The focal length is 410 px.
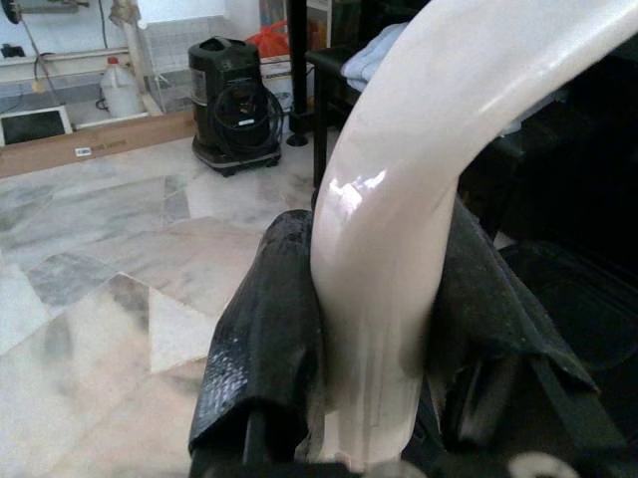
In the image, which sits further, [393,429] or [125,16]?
[125,16]

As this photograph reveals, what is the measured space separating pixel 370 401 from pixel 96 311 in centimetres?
103.1

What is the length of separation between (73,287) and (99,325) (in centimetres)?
15.8

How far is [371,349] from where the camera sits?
0.220 ft

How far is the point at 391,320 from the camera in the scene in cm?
6.3

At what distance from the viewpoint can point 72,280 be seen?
1.021 metres

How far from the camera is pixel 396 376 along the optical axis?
72 mm

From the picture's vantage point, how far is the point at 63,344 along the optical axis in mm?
878

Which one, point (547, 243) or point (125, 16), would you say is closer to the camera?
point (547, 243)

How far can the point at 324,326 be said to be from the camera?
0.068 meters

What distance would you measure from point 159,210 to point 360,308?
1292 mm

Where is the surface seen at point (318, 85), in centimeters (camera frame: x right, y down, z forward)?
(-0.2, -41.9, 114.6)

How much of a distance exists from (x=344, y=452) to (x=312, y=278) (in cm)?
4.4

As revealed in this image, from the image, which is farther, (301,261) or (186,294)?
(186,294)

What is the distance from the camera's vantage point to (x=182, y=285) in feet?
3.319

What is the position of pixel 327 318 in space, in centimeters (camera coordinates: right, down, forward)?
(0.1, 1.4, 6.6)

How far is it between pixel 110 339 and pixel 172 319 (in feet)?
0.445

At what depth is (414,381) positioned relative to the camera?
75 mm

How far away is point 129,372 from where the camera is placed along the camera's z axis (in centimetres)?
83.1

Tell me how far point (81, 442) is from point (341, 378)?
2.842ft

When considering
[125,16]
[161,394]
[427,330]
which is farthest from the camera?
[125,16]

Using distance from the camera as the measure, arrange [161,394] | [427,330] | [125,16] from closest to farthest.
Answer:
[427,330]
[161,394]
[125,16]

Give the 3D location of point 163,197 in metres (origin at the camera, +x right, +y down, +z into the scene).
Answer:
(-0.501, -0.113, 1.302)
